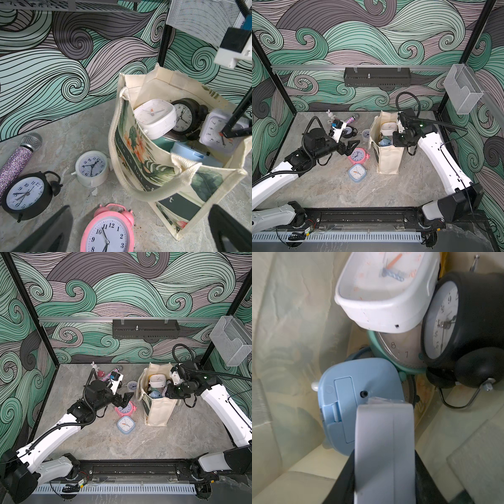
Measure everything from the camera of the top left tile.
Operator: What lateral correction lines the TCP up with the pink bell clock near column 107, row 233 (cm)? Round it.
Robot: It's 7 centimetres left.
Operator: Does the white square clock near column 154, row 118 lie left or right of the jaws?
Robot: right
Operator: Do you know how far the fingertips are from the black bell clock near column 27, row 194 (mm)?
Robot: It measures 352 millimetres.
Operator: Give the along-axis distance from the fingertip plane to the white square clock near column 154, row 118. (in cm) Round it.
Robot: 23 centimetres from the fingertips.
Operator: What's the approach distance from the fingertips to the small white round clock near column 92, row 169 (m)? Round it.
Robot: The small white round clock near column 92, row 169 is 0.24 metres ahead.
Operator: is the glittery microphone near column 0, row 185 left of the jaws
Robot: yes
